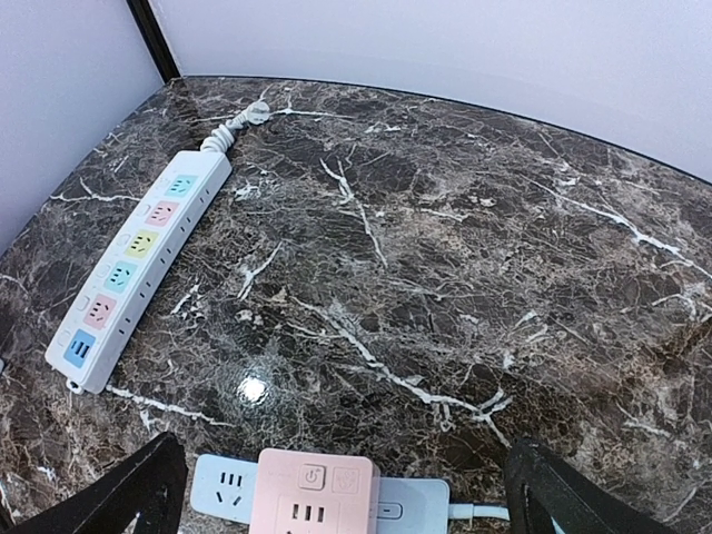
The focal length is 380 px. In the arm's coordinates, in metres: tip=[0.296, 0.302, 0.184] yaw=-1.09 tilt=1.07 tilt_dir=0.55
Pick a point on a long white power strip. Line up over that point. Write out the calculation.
Long white power strip: at (90, 339)
Spot straight below the gripper: (371, 479)
Offset right in the picture ~ -0.264 m
Offset up in the picture ~ 0.106 m
Picture right, in the arm's axes = (cos(yaw), sin(yaw)) = (cos(-1.09), sin(-1.09)) = (0.462, -0.887)
Picture up, in the arm's axes = (-sin(yaw), cos(yaw)) = (0.887, 0.462)
Move = offset right * picture right + offset up * picture up = -0.264 * (0.462, -0.887) + 0.106 * (0.887, 0.462) = (-0.028, 0.283) m
Goal = tip + move = (0.296, 0.302) + (-0.028, 0.283) = (0.268, 0.585) m
Length of the move = sqrt((-0.028)**2 + 0.283**2) = 0.284 m
Already lined up (within 0.02 m)? 0.284 >= 0.02, so no
